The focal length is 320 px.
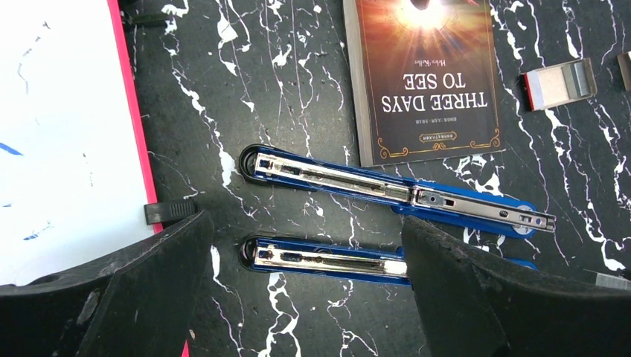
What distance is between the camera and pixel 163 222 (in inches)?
8.05

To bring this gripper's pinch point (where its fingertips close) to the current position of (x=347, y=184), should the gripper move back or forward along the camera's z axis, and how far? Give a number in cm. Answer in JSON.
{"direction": "forward", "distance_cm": 10.3}

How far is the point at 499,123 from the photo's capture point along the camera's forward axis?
300mm

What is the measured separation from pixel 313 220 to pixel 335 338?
0.104m

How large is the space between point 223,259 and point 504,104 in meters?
0.299

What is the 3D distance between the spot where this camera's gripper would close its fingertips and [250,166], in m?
0.120

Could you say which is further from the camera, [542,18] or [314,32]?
[542,18]

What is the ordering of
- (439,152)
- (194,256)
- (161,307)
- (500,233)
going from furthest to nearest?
(500,233) > (439,152) > (194,256) > (161,307)

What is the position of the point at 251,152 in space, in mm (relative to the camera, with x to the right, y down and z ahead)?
(-46, -23, 255)

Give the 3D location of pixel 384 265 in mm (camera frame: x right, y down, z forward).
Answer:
(60, 68, 261)

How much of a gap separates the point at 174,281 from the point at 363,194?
0.175 m

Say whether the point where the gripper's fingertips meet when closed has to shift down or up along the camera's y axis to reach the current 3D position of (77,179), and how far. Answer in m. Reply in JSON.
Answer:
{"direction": "up", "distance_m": 0.019}

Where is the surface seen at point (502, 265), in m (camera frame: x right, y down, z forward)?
(0.052, 0.023, 0.086)

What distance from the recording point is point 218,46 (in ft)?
0.841

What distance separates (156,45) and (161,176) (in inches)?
3.98

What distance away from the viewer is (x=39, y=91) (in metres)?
0.167

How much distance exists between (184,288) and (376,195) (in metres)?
0.175

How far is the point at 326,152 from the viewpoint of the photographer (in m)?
0.274

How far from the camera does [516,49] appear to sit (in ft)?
1.038

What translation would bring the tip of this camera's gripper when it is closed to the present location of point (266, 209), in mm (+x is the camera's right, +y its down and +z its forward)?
(-33, 5, 114)

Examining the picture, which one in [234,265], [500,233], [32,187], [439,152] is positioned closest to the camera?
[32,187]

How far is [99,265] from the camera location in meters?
0.085

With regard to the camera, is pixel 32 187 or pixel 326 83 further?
pixel 326 83

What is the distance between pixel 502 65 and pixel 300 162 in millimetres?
230

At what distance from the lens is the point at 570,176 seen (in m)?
0.329

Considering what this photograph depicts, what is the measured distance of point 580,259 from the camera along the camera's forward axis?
13.05 inches

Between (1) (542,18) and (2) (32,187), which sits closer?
(2) (32,187)
